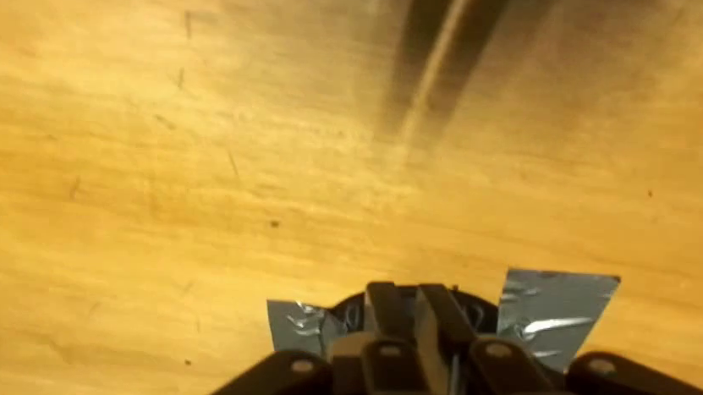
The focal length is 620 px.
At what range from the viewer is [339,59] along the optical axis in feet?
0.68

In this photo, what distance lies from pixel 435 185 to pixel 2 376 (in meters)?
0.38

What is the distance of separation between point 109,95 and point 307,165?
0.08m

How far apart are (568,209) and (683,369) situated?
0.15 m

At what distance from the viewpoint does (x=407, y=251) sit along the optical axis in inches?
11.19

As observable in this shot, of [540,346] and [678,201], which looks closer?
[678,201]

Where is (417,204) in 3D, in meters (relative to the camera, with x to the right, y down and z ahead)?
(0.027, 0.003, 0.258)

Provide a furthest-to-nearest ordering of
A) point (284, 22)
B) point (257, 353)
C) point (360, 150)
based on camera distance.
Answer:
point (257, 353), point (360, 150), point (284, 22)

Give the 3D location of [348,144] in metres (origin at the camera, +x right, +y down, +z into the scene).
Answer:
(-0.002, -0.020, 0.235)

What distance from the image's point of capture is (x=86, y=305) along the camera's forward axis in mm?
350

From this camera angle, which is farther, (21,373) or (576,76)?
(21,373)

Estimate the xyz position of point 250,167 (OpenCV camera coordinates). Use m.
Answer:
(-0.041, -0.012, 0.248)

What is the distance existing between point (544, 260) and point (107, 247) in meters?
0.21

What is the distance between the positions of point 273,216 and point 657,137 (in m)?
0.15

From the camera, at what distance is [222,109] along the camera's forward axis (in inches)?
8.90

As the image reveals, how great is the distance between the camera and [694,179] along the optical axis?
0.24 m

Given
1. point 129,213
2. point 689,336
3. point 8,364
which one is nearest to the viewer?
point 129,213

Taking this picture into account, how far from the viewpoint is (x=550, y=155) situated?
23.2 centimetres

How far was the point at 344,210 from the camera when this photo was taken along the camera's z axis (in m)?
0.26

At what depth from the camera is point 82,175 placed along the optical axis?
26.1 cm

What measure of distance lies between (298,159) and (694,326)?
212 mm

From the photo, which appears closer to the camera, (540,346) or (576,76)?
(576,76)

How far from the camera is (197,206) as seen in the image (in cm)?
27.1
